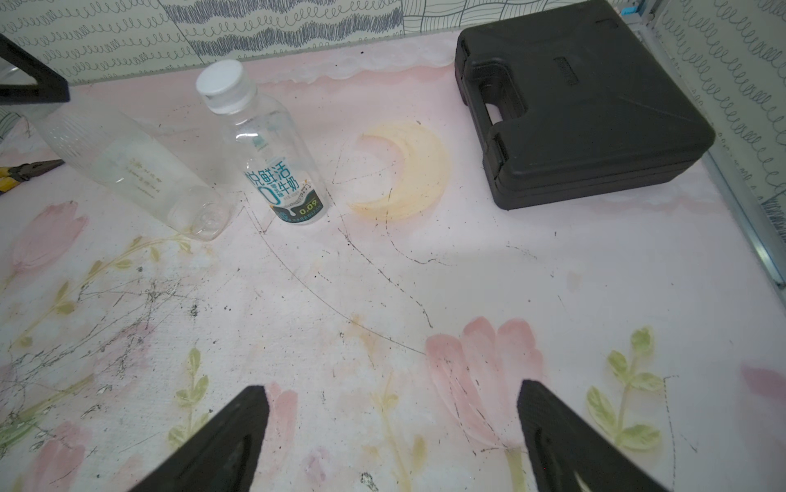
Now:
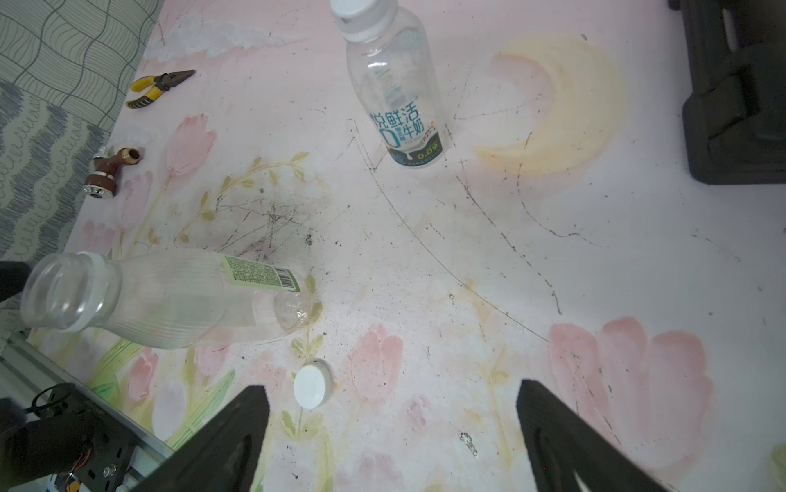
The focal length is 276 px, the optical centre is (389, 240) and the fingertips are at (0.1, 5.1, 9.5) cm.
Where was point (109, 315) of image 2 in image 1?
out of view
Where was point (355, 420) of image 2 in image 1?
out of view
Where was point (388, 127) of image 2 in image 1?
[264, 185]
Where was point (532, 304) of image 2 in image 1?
[409, 325]
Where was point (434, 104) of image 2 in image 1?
[309, 170]
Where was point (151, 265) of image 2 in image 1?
out of view
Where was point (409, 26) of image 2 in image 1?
[278, 110]
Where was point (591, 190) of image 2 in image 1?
[439, 225]
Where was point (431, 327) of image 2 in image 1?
[324, 370]
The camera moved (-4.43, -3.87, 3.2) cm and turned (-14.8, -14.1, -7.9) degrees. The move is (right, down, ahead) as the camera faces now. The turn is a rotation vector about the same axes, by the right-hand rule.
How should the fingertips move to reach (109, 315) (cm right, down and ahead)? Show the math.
Same point in image 1: out of view, so can't triangulate
Estimated depth ≈ 15.1 cm
Right of the camera ≈ -15.4 cm
Down from the camera ≈ 3.9 cm
From the fingertips = (right, down, depth) - fingertips = (-15.4, 3.9, 15.1) - (0.1, 5.1, 9.5) = (-15.5, -1.2, 5.6) cm
Between the fingers? no
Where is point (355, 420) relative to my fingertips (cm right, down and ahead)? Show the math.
Same point in image 1: out of view, so can't triangulate
Estimated depth ≈ 27.3 cm
Right of the camera ≈ -3.4 cm
Down from the camera ≈ 16.6 cm
From the fingertips = (right, down, depth) - fingertips = (-3.4, 16.6, 27.3) - (0.1, 5.1, 9.5) = (-3.5, 11.5, 17.8) cm
Between the fingers? no
